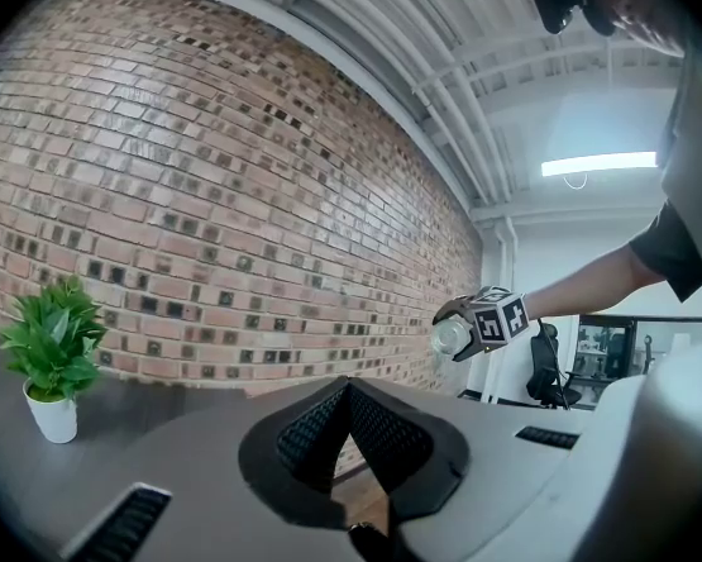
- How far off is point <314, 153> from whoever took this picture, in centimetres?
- 69.2 cm
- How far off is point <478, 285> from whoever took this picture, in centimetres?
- 242.0 cm
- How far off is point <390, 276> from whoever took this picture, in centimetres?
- 103.5 cm
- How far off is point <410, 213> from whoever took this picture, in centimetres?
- 116.5 cm
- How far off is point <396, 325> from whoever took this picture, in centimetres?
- 109.2 cm
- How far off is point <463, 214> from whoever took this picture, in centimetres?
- 193.7 cm
